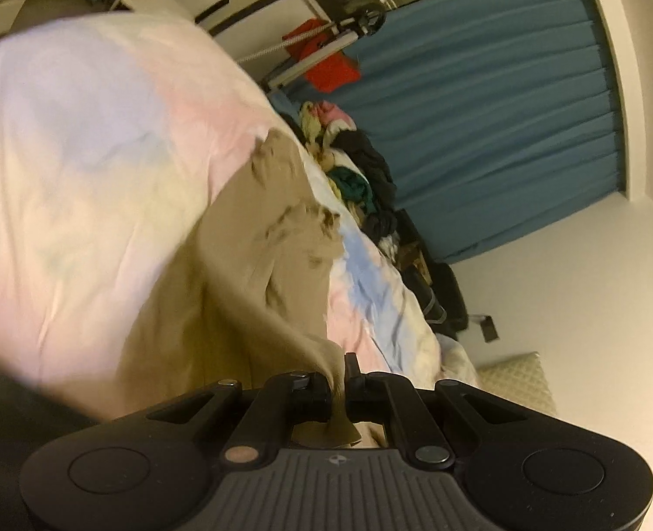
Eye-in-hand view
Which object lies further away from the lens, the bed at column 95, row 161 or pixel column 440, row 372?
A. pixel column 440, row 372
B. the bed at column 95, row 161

A

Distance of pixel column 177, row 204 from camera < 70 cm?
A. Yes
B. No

A

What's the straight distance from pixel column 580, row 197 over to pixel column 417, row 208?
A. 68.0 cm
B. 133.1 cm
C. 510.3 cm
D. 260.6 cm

B

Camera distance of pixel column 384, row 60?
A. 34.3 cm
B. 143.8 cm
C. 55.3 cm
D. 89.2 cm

B

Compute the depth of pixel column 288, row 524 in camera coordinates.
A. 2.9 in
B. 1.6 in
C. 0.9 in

B

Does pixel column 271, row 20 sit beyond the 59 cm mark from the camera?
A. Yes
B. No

A

